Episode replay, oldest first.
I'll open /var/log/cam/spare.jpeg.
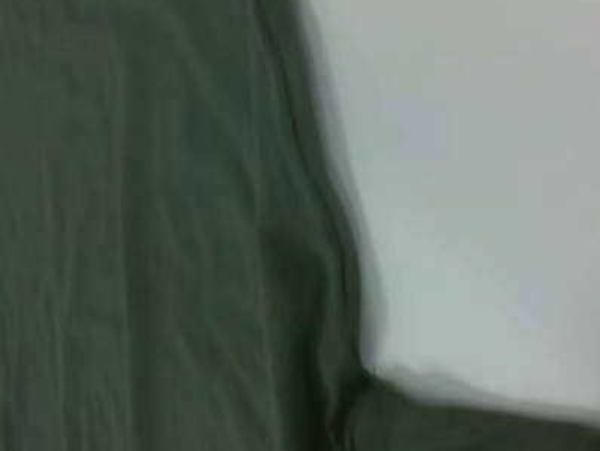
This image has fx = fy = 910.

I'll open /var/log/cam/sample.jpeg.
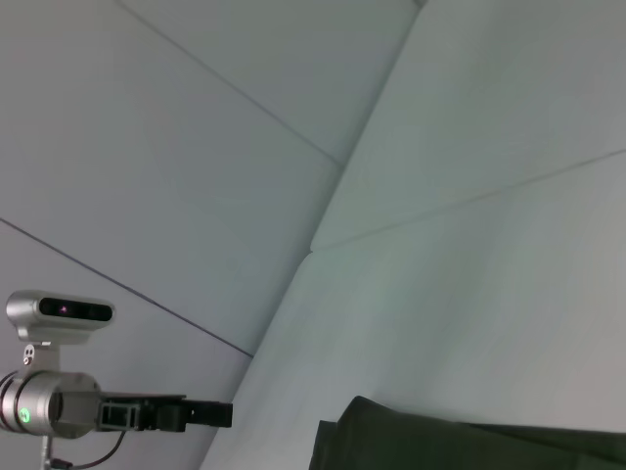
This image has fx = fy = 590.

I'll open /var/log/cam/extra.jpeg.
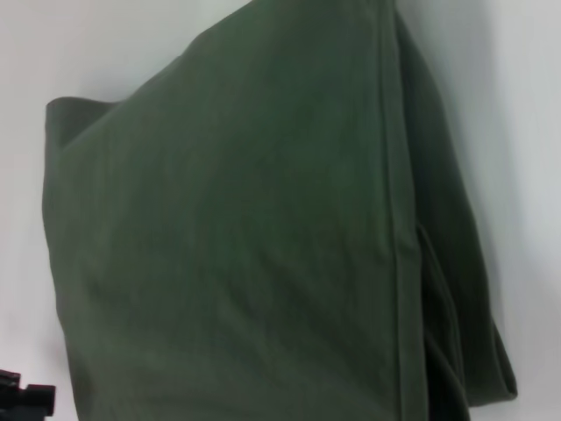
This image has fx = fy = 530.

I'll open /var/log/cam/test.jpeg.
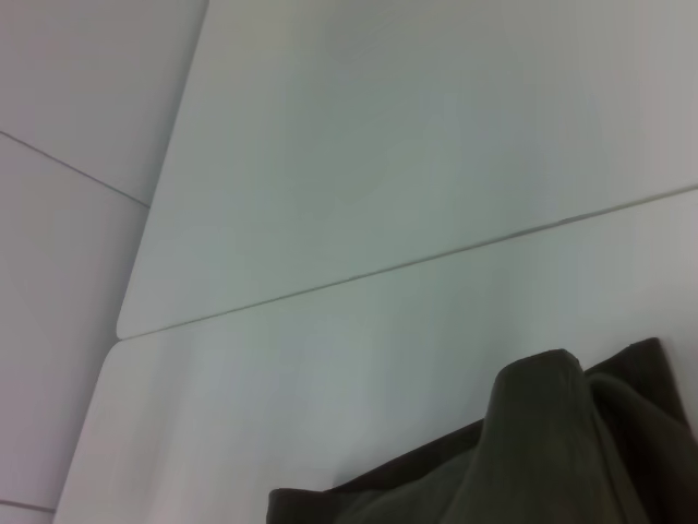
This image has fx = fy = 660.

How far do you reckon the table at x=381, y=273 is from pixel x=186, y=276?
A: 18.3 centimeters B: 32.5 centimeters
B

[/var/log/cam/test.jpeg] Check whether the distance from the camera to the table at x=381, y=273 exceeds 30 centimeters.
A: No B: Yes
B

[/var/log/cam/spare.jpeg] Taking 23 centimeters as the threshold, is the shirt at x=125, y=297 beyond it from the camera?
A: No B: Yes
B

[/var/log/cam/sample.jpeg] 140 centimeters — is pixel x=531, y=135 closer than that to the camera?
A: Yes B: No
A

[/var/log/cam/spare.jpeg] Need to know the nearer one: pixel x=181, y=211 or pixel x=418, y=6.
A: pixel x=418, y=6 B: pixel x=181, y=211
A

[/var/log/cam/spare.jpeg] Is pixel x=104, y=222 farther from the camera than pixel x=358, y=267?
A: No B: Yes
B

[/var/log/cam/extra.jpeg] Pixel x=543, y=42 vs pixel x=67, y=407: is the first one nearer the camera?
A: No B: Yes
B

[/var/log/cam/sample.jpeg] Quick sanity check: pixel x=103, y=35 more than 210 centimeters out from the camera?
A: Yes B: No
B

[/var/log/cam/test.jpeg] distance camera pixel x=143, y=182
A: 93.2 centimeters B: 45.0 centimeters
A

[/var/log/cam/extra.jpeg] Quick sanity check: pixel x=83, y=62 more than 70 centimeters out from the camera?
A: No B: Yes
A

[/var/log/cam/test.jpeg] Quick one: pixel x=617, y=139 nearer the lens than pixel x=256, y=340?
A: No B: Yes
B

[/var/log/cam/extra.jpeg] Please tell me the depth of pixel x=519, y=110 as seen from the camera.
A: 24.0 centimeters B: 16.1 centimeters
A

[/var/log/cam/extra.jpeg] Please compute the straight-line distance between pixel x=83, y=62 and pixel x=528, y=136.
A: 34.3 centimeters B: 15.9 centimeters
A

